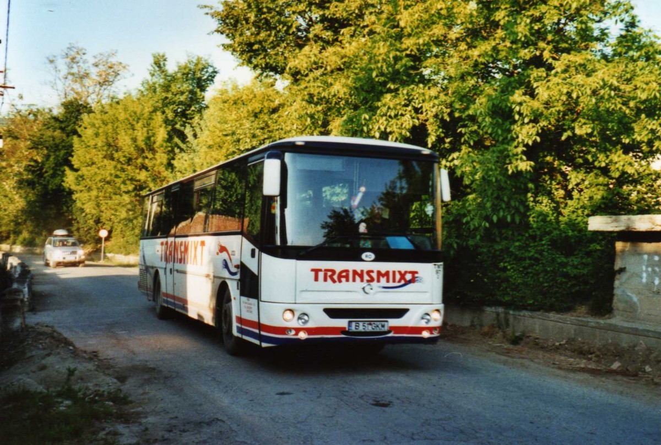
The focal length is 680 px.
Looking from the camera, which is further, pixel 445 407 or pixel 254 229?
pixel 254 229

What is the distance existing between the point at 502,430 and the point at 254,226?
14.1ft

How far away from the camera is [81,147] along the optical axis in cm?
5022

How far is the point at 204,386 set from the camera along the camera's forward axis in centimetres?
798

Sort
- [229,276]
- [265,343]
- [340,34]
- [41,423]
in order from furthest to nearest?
1. [340,34]
2. [229,276]
3. [265,343]
4. [41,423]

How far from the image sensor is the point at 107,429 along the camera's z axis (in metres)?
6.05

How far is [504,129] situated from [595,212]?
7.31 feet

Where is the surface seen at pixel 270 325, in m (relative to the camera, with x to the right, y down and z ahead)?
(-0.74, 1.27, 8.45)

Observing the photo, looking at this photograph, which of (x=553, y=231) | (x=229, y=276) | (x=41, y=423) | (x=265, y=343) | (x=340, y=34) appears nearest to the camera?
(x=41, y=423)

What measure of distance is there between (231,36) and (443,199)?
17085 mm

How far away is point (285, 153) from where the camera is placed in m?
8.59

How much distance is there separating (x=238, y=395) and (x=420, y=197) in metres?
3.58

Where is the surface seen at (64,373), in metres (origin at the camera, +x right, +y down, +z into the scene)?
(-3.21, 1.82, 8.25)

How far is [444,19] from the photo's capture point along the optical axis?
1366 cm

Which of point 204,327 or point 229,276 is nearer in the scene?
point 229,276

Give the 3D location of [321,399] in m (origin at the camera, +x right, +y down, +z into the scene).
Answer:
(-0.09, 1.87, 7.26)

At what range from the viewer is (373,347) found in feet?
35.5

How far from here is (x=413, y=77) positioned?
13.9 m

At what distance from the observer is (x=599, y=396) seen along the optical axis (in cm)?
763

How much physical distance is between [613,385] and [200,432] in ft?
16.9

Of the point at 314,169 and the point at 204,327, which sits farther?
the point at 204,327

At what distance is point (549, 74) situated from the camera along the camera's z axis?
1260cm

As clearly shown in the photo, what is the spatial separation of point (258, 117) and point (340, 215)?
18256mm
